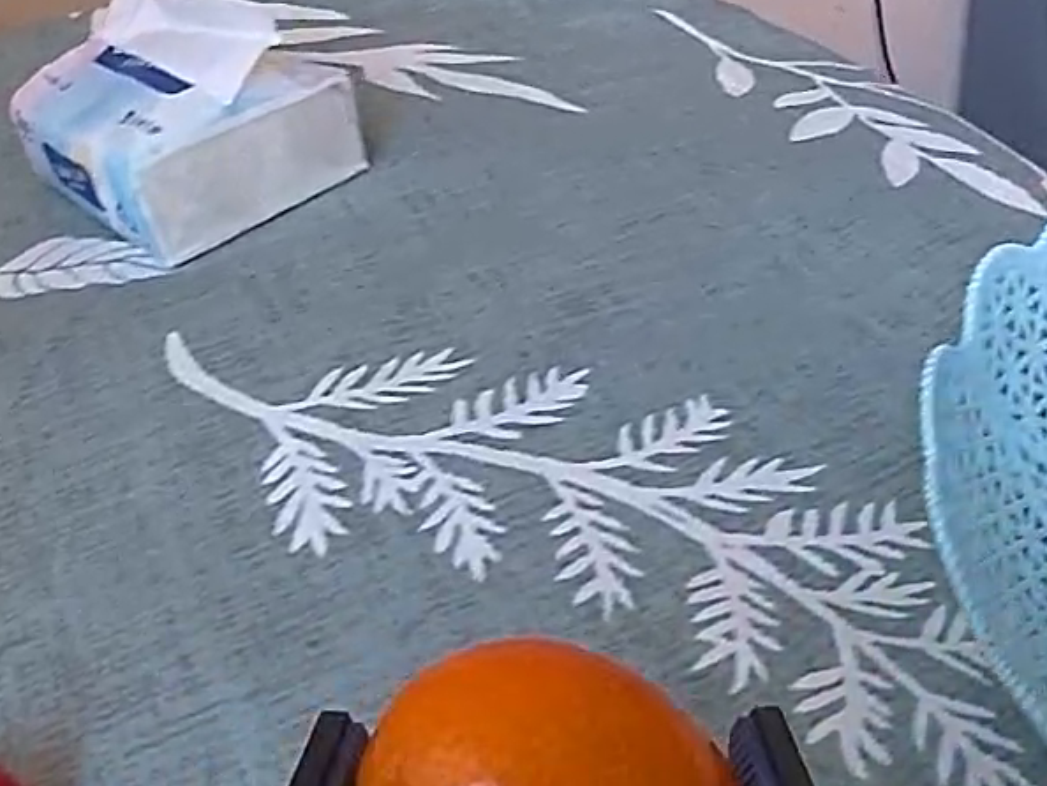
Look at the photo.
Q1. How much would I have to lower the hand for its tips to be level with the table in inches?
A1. The tips are 3.1 inches up.

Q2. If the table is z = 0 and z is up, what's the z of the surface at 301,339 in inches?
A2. It's 0.0 inches up.

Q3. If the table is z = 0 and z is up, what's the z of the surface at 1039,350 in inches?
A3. Its height is 1.4 inches.

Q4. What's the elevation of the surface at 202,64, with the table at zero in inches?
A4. It's 2.1 inches up.

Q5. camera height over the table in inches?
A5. It's 7.7 inches up.

